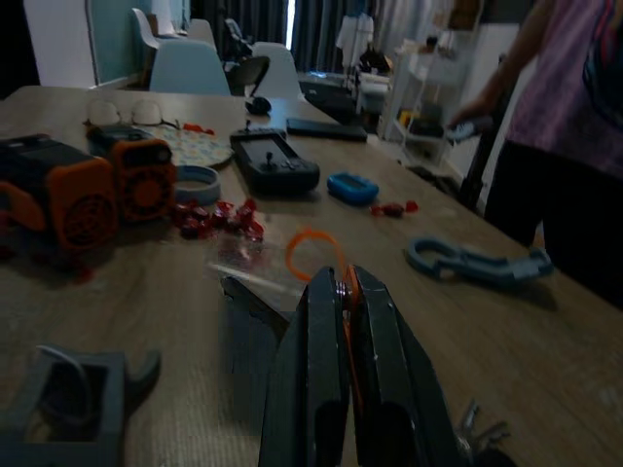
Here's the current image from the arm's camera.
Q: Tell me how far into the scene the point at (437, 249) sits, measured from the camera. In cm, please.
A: That's 43.4 cm.
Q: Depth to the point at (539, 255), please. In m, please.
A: Somewhere near 0.380 m.
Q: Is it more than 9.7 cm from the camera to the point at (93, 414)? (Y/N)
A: Y.
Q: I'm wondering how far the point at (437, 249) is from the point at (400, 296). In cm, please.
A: About 10.5 cm, straight-line.
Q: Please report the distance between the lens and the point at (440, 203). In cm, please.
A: Approximately 56.1 cm.
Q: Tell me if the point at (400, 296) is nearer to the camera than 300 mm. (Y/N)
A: N.
